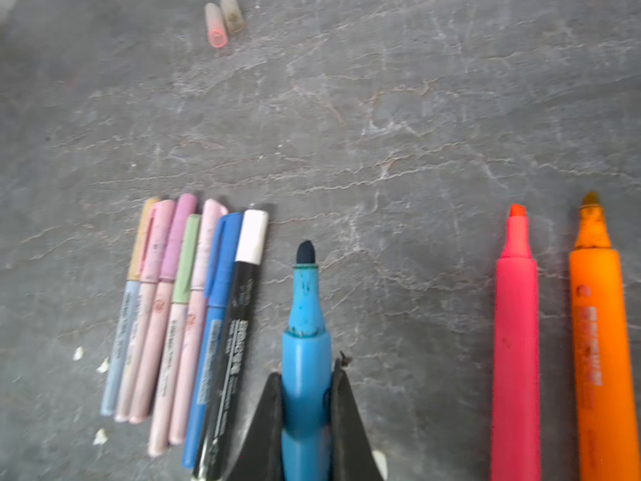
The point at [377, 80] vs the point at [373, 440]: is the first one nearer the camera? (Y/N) N
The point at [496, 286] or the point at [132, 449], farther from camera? the point at [132, 449]
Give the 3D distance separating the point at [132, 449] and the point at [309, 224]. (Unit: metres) 0.177 m
